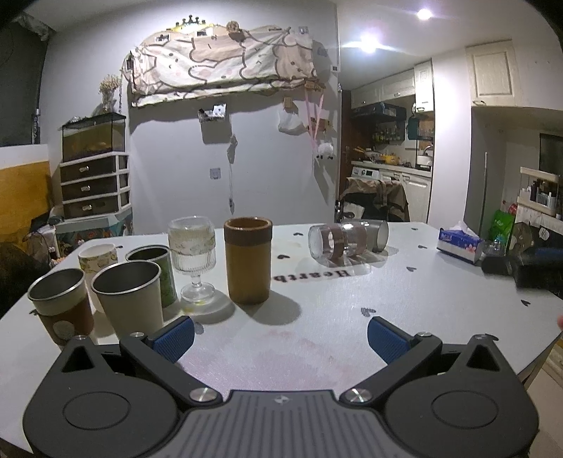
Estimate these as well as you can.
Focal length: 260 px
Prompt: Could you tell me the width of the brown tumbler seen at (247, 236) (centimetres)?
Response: 7 cm

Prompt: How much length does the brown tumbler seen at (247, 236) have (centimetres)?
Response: 14 cm

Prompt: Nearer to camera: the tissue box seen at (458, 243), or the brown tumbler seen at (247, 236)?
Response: the brown tumbler

